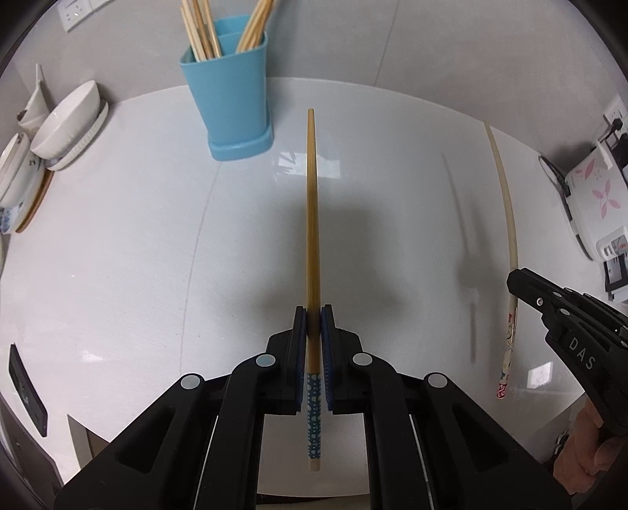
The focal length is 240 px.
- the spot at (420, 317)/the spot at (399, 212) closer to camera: The spot at (420, 317)
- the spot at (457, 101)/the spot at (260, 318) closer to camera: The spot at (260, 318)
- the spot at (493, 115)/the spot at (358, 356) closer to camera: The spot at (358, 356)
